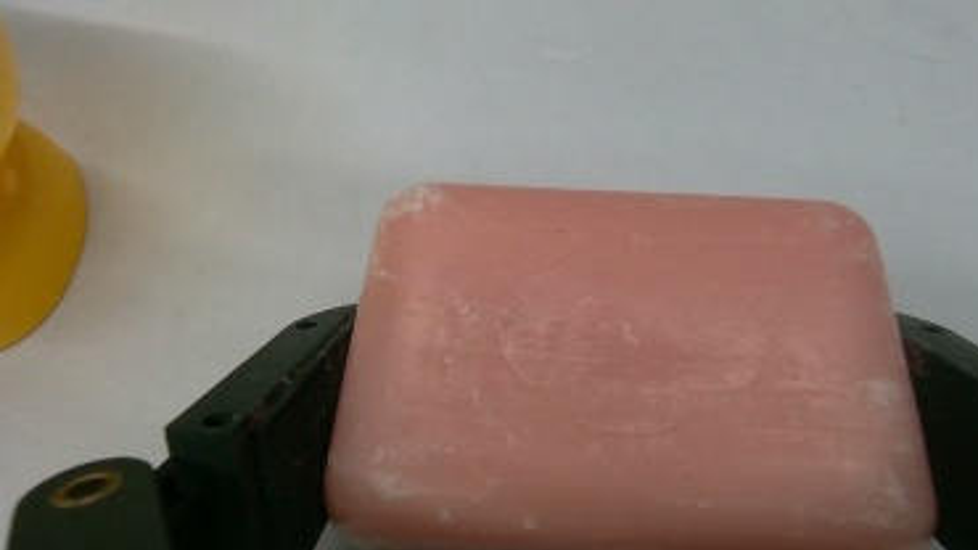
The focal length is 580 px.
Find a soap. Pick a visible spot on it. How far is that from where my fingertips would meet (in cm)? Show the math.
Where the fingertips would meet: pixel (604, 350), depth ≈ 11.2 cm
Soap: pixel (627, 397), depth ≈ 6.9 cm
Forward = object depth − fingertip depth = 6.9 − 11.2 = -4.3 cm
Right of the fingertips ≈ -0.1 cm
Down from the fingertips ≈ 0.3 cm
Distance = √(forward² + right² + down²) = √((-4.3)² + (-0.1)² + 0.3²) = 4.3 cm
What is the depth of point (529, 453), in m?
0.07
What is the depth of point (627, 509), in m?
0.06
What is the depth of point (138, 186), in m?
0.12
